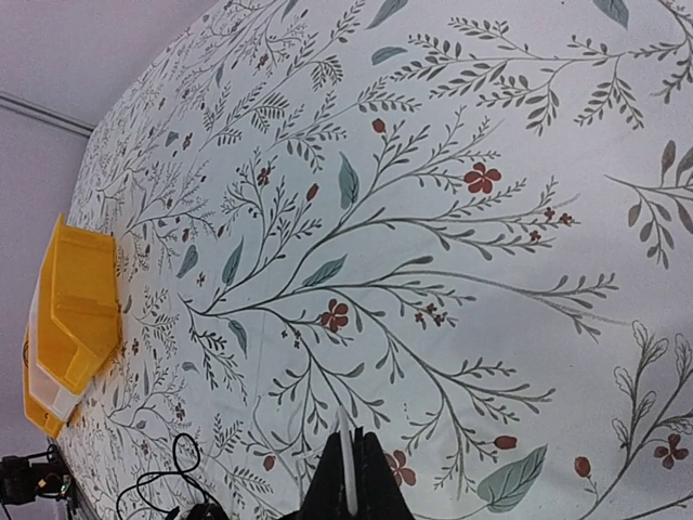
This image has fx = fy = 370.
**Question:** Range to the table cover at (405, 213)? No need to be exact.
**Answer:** 16 cm

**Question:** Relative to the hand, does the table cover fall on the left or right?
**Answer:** Right

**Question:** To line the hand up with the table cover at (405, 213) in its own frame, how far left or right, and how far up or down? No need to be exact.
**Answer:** 2 cm right and 4 cm up

